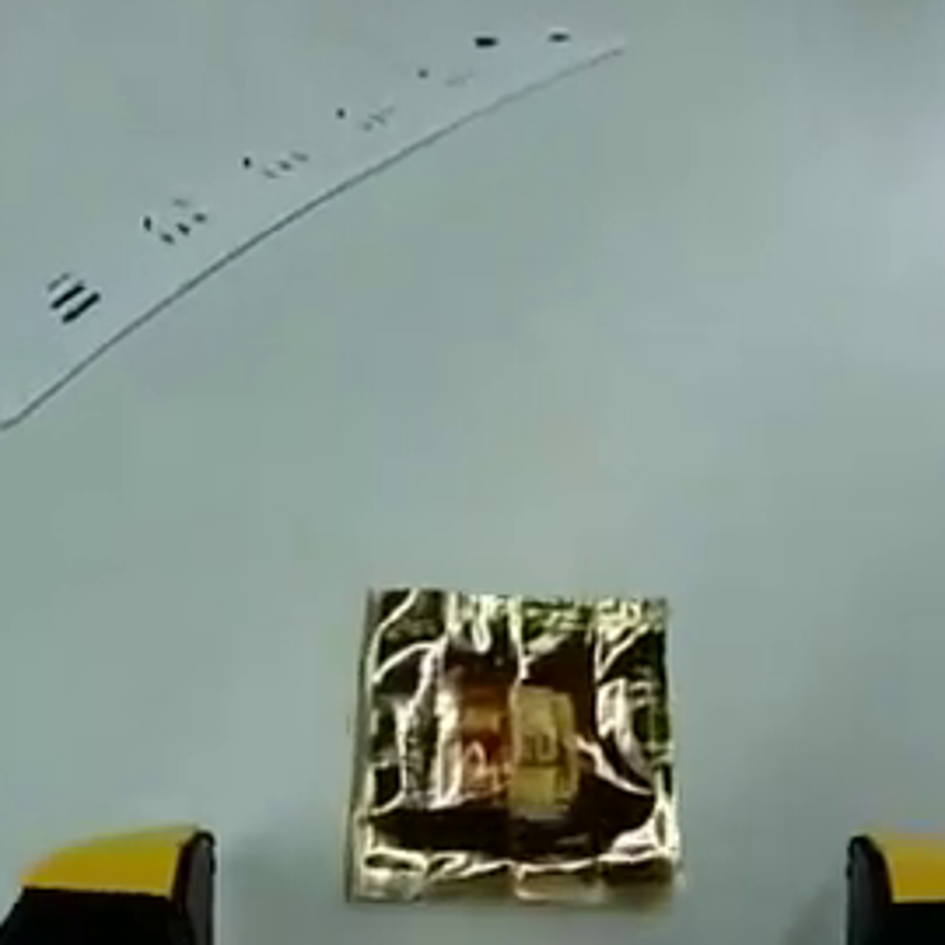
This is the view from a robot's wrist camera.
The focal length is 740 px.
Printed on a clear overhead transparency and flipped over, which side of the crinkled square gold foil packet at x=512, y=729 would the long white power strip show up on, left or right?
Right.
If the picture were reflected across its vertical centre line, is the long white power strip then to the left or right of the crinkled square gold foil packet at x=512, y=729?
Right.
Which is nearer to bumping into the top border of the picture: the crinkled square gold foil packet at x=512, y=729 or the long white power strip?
The long white power strip.
